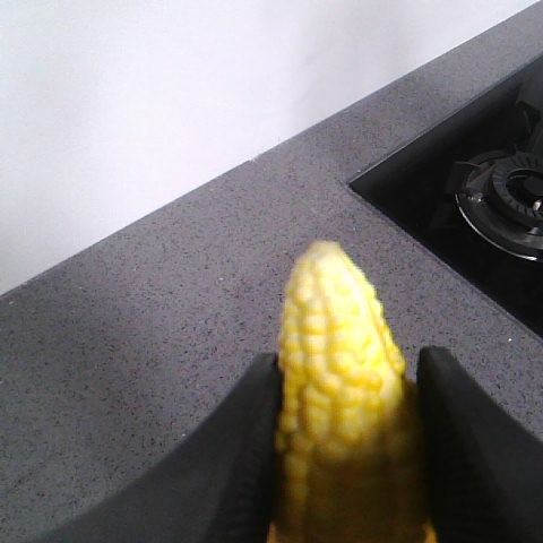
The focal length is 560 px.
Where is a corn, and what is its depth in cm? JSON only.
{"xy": [347, 441], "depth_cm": 9.2}
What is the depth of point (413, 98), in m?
0.808
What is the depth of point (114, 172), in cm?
52.9
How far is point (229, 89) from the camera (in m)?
0.579
